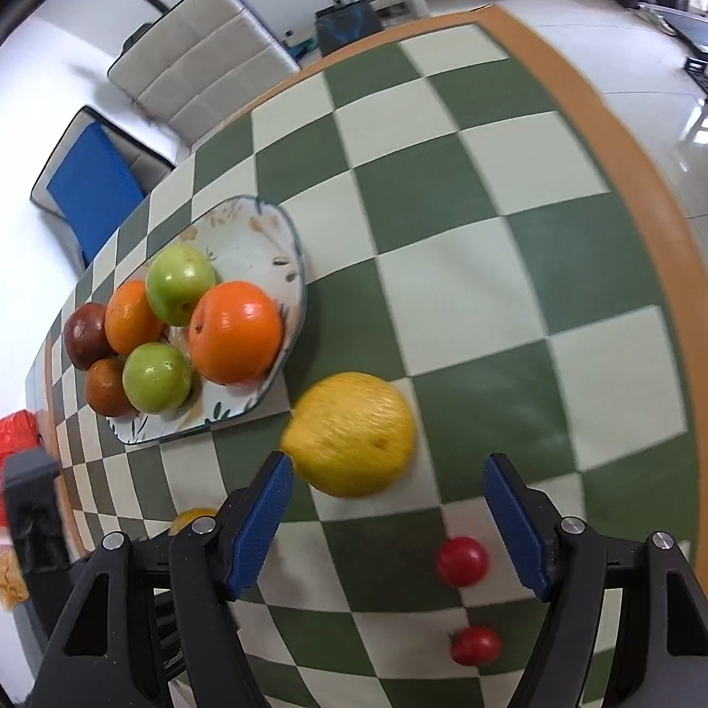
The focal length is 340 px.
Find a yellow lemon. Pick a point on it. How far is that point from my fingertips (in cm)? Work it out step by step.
Where the fingertips would meet: at (388, 462), depth ≈ 12.9 cm
Yellow lemon: at (348, 438), depth ≈ 13.6 cm
Forward = object depth - fingertip depth = 13.6 - 12.9 = 0.7 cm
Right of the fingertips ≈ -1.7 cm
Down from the fingertips ≈ -0.8 cm
Distance = sqrt(forward^2 + right^2 + down^2) = sqrt(0.7^2 + (-1.7)^2 + (-0.8)^2) = 2.0 cm
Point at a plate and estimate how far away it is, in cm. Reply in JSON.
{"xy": [248, 237], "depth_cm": 21.4}
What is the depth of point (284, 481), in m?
0.111
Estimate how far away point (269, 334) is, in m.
0.174
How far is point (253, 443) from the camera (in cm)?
21.8
